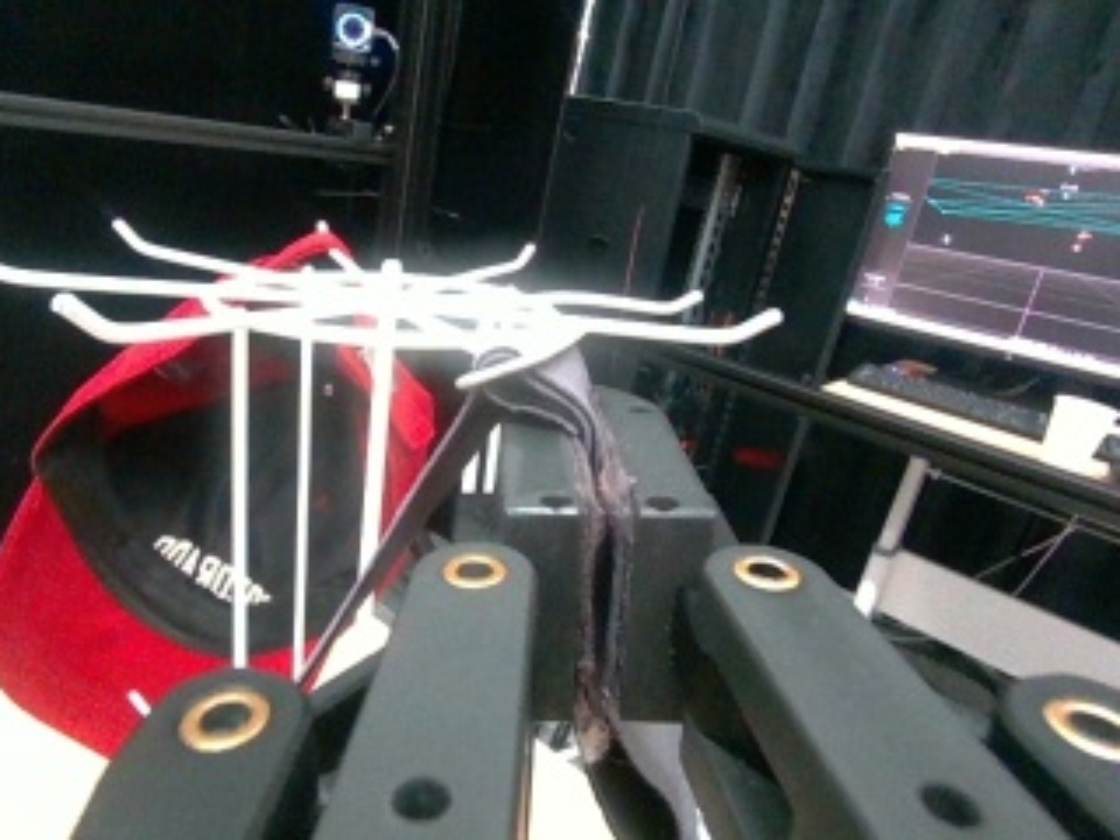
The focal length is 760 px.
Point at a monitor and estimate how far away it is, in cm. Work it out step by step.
Location: (1055, 253)
Opposite edges: (1040, 363), (1088, 151)
Size in pixels = sqrt((1088 - 1040)**2 + (363 - 151)**2) = 217 px
True size ~ 35.3 cm
Distance from the camera = focal length * true size / size in pixels = 760 * 35.3 / 217 = 123.6 cm
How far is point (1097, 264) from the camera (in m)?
1.26
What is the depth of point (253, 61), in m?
1.40
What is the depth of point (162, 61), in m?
1.28
